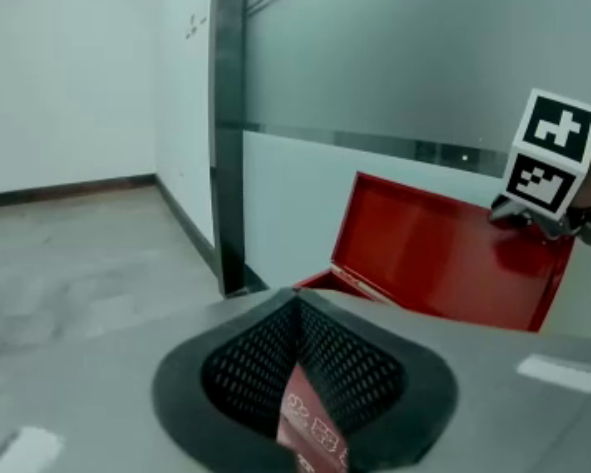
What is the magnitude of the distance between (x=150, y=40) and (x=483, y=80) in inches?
123.64

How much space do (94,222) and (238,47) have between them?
1.88 m

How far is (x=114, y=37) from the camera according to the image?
5.545 feet

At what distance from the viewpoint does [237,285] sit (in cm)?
123.1

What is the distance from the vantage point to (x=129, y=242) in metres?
1.58

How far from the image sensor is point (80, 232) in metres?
1.58

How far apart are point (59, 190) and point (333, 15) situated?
3.04 meters

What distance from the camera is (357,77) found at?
17.77 inches

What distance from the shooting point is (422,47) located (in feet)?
1.07

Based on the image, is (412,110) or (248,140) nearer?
(412,110)

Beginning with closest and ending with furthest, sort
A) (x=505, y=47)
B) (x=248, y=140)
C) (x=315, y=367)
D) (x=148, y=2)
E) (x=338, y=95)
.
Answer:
(x=315, y=367), (x=505, y=47), (x=338, y=95), (x=248, y=140), (x=148, y=2)

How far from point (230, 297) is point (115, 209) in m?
1.64

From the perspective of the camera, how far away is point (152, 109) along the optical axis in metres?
2.32

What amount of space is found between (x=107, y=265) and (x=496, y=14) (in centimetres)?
187.7

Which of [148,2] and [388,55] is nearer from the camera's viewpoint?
[388,55]

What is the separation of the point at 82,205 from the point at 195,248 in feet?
4.87

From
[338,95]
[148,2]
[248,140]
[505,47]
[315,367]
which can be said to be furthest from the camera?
[148,2]

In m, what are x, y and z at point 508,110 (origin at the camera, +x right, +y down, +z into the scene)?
(0.319, -0.162, 0.272)

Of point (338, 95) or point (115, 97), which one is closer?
point (338, 95)

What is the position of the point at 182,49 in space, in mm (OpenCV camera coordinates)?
(-706, -1099, 1148)

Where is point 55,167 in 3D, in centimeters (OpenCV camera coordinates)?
(-246.9, -53.8, 190.8)

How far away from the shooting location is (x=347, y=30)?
0.42m

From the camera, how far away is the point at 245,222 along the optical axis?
1078 millimetres
